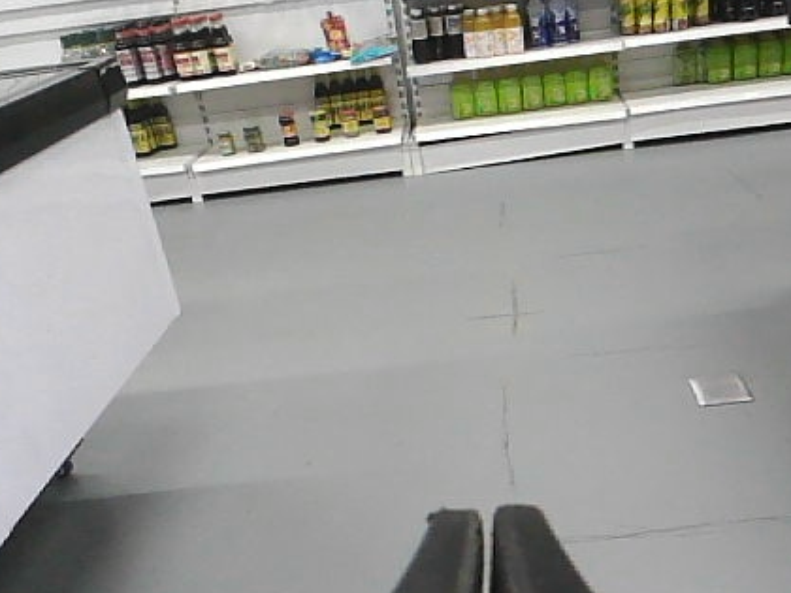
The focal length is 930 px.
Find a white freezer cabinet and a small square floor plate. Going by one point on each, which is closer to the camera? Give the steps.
White freezer cabinet: pixel (16, 300), depth ≈ 134.3 cm
Small square floor plate: pixel (720, 388), depth ≈ 202.8 cm
Depths: 134.3 < 202.8
Closer: white freezer cabinet
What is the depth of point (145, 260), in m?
1.793
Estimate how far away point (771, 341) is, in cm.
219.2
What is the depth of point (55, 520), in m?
1.885
